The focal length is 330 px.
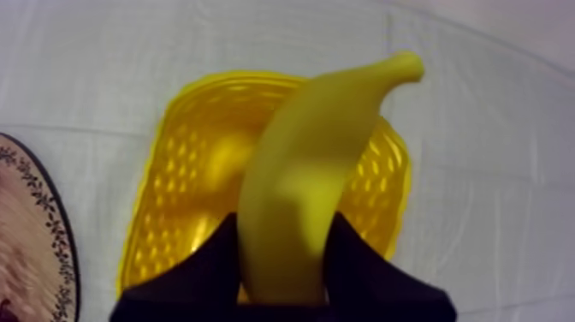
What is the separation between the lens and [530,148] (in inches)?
14.63

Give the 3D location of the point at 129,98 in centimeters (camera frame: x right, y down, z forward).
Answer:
(-17.1, -6.6, 30.5)

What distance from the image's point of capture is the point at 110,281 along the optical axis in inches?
11.19

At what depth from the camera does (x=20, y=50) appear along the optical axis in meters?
0.288

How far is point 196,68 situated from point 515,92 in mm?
405

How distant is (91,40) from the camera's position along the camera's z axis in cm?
30.4

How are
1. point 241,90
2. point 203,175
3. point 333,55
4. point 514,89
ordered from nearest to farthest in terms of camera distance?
1. point 241,90
2. point 203,175
3. point 333,55
4. point 514,89

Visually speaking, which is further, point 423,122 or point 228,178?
point 423,122

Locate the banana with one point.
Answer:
(299, 188)

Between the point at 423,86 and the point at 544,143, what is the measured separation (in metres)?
0.219

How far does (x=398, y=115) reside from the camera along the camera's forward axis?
345mm

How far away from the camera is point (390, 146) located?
241 millimetres

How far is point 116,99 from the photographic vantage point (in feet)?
0.994

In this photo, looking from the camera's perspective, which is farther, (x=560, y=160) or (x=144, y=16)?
(x=560, y=160)

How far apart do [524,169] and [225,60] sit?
1.291ft

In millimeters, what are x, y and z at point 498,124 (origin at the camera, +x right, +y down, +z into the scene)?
(256, -48, 366)

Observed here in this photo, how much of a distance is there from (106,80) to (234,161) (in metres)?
0.166

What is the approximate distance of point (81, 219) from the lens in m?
0.286
